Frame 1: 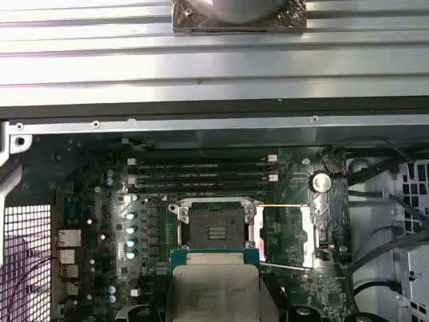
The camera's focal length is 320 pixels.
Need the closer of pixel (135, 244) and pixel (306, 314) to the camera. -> Pixel (306, 314) is closer to the camera.
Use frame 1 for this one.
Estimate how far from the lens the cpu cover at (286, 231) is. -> It's 34.3 cm away.
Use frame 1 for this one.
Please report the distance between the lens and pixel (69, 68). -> Depth: 37.6 cm.
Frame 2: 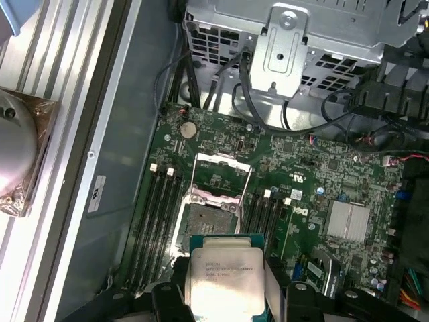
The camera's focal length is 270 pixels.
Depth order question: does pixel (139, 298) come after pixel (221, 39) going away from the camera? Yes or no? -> No
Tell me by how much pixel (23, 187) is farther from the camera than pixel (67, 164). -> My estimate is 16.4 cm.
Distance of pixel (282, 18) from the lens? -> Somewhere near 25.0 cm.
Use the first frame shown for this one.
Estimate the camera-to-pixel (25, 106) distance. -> Maybe 19.7 cm.
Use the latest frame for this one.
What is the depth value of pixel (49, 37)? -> Maybe 36.6 cm.
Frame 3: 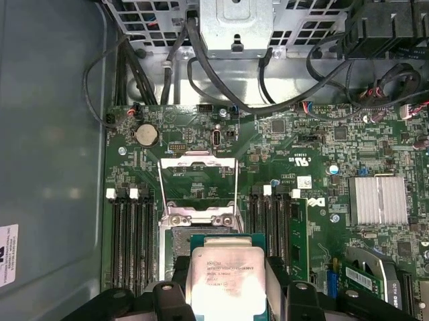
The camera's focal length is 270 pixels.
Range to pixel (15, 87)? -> Around 13.8 cm.
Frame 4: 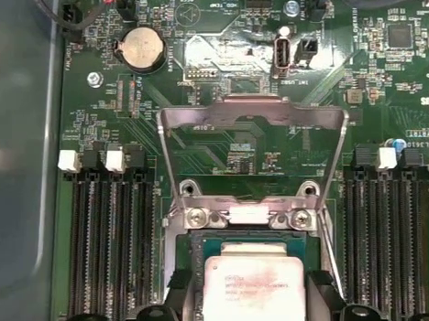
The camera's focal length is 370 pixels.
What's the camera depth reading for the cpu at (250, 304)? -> Approximately 15.4 cm.
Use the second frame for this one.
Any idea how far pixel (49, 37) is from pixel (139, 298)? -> Estimated: 39.9 cm.
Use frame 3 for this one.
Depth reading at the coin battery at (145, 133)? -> 24.5 cm.
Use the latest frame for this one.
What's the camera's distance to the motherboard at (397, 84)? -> 16.6 cm.
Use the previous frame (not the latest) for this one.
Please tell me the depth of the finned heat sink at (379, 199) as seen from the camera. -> Roughly 23.0 cm.
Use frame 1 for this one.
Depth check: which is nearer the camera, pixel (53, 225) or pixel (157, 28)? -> That would be pixel (53, 225).
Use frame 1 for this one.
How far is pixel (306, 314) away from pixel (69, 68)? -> About 37.6 cm, straight-line.
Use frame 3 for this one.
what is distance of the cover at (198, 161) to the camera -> About 24.6 cm from the camera.
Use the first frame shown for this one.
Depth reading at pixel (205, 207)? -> Pixel (205, 207) sits about 34.0 cm away.
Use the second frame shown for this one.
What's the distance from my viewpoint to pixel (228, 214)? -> Somewhere near 31.6 cm.
